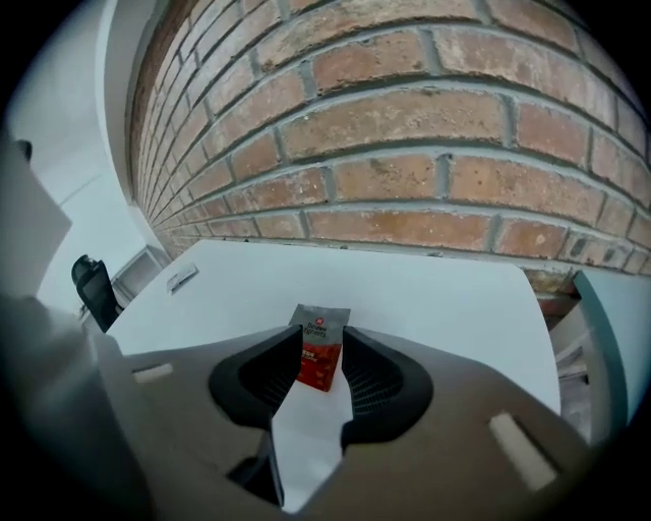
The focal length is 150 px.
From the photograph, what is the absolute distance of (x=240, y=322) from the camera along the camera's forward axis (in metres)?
0.168

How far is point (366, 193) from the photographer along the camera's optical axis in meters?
0.161

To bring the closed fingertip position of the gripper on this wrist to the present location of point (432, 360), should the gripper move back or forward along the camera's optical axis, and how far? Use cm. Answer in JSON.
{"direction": "back", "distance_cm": 5.0}

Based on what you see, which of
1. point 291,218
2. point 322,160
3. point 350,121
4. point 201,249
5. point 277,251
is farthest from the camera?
point 201,249

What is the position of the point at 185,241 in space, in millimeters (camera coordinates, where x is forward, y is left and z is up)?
(665, 749, 75)

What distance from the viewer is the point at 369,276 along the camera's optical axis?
0.178 metres

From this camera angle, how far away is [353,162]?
0.145 m

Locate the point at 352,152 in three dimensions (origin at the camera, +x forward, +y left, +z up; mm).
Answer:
(139, -30, 107)

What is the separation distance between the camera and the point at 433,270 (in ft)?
0.514

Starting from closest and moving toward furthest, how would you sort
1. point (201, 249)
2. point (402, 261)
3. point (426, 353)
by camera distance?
point (426, 353) → point (402, 261) → point (201, 249)

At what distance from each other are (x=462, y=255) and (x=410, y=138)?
0.145 m

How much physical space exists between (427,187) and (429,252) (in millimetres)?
81

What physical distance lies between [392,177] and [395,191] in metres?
0.015

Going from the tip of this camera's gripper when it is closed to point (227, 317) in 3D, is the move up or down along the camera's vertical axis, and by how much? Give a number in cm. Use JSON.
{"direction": "down", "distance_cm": 3.1}

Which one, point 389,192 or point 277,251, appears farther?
point 277,251

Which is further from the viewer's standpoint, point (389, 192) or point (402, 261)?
point (402, 261)

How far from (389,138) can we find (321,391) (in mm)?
228

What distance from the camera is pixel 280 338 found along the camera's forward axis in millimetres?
89

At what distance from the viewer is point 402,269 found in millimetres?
172

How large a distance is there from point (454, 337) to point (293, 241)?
0.256 m

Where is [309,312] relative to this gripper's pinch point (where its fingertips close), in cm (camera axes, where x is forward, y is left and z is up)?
(4.9, 0.7, -0.8)

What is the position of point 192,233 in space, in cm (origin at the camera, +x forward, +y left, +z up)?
(51.6, 53.9, 9.0)

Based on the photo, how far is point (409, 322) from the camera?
0.408 feet

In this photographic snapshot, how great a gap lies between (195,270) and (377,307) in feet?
1.265

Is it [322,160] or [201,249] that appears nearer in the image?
[322,160]

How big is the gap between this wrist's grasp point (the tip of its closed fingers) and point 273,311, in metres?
0.085

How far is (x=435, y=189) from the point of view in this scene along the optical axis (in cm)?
12.5
